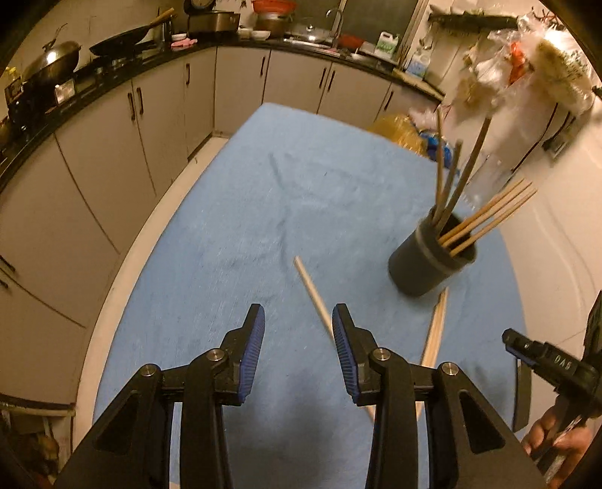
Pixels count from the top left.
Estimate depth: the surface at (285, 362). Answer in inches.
About 8.2 in from the camera.
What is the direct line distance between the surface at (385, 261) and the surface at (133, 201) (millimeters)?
Roughly 1089 mm.
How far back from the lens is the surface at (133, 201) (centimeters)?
The surface at (133, 201) sits about 86.9 cm away.
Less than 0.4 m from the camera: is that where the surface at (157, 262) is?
yes
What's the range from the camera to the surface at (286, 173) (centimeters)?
Its depth is about 35.4 cm.
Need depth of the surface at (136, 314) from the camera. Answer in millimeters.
Maybe 193 mm.
